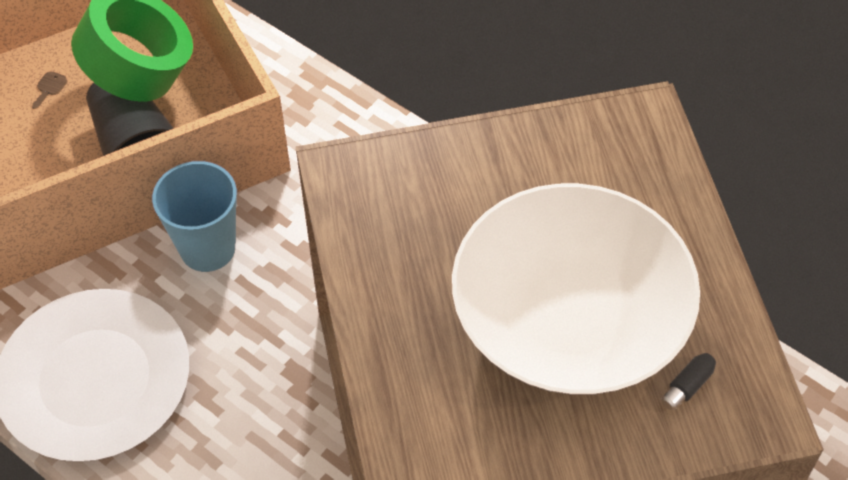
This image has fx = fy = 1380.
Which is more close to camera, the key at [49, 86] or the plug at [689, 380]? plug
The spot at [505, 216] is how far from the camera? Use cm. 102
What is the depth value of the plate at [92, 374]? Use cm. 128
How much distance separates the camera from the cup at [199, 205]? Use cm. 135
